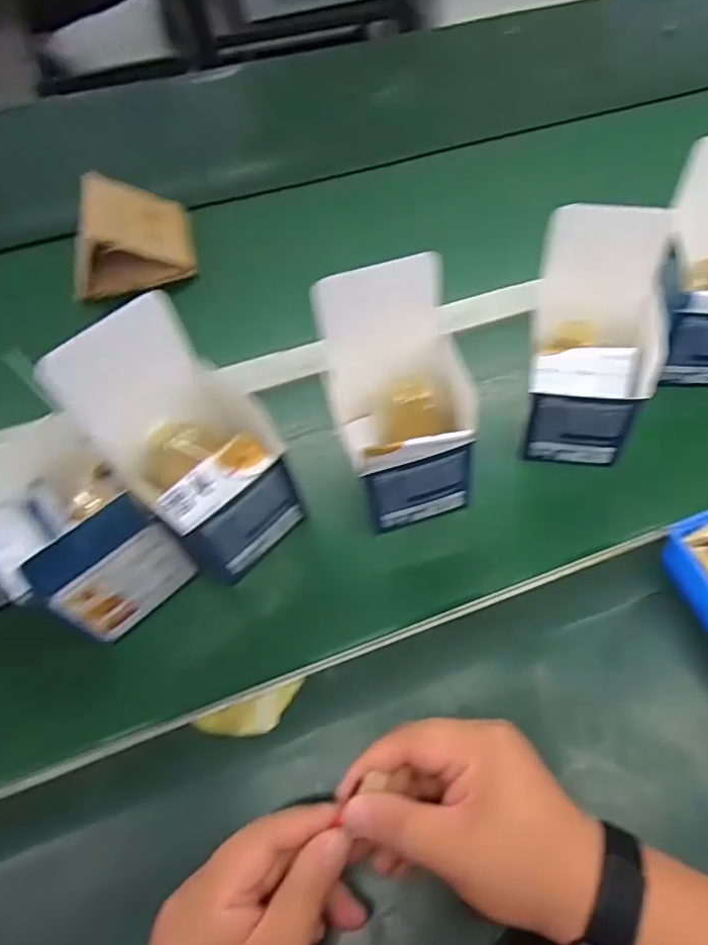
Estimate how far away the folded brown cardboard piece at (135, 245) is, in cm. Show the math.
Edges: (97, 172), (97, 302)
True size ≈ 13.4 cm
Size in pixels = 302 - 172 = 130 px
Focal length ≈ 580 px
Depth = focal length × true size / size in pixels = 580 × 13.4 / 130 = 59.8 cm
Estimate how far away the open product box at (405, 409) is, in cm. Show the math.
Edges: (367, 266), (438, 516)
True size ≈ 18.3 cm
Size in pixels = √((438 - 367)² + (516 - 266)²) = 260 px
Depth = focal length × true size / size in pixels = 580 × 18.3 / 260 = 40.8 cm
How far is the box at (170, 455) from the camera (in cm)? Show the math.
Edges: (90, 325), (275, 546)
True size ≈ 19.1 cm
Size in pixels = √((275 - 90)² + (546 - 325)²) = 288 px
Depth = focal length × true size / size in pixels = 580 × 19.1 / 288 = 38.5 cm
